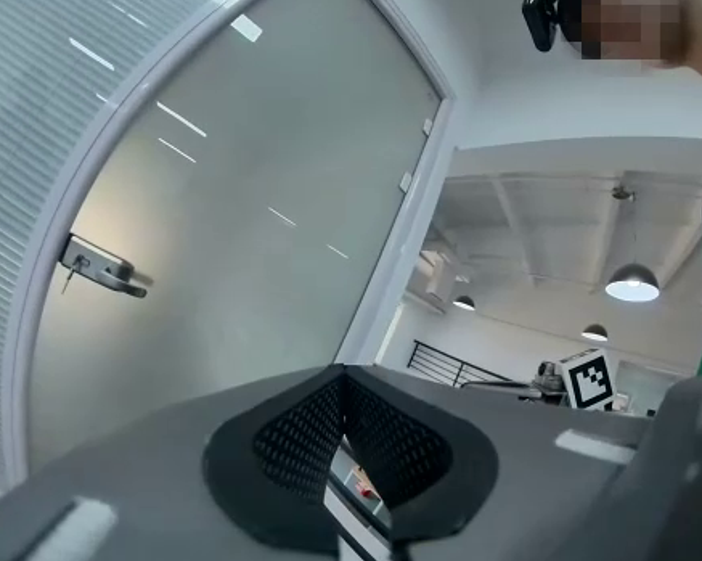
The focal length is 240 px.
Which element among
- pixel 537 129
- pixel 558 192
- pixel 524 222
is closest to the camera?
pixel 537 129

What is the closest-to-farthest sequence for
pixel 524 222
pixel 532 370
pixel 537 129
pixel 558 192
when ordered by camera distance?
pixel 537 129, pixel 558 192, pixel 524 222, pixel 532 370

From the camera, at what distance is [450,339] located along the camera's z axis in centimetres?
586.3

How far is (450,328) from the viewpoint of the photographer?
5965mm

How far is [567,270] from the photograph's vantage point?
3.90m

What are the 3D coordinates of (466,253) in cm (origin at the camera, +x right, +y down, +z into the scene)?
(251.7, -55.4, 495.3)

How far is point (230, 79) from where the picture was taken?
0.45m

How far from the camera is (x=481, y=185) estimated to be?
2963mm

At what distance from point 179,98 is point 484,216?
417.0cm

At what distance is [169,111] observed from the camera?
39.1 cm

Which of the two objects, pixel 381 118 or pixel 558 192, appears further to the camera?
pixel 558 192

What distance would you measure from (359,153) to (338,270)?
16.18 inches

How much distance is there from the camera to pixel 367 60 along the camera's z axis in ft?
2.20

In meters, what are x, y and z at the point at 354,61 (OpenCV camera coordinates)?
(0.016, -0.759, 0.644)

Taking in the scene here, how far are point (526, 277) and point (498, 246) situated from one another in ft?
5.71

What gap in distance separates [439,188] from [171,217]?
1.02m

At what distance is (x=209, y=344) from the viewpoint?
0.59 metres

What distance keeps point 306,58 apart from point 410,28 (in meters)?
0.60

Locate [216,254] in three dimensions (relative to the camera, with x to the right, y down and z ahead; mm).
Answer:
(-339, -59, 556)

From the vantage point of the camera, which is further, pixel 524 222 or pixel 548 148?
pixel 524 222

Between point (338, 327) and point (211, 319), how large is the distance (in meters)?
0.43

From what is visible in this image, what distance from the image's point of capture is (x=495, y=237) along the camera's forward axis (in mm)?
3971

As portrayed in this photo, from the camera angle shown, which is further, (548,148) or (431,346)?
(431,346)
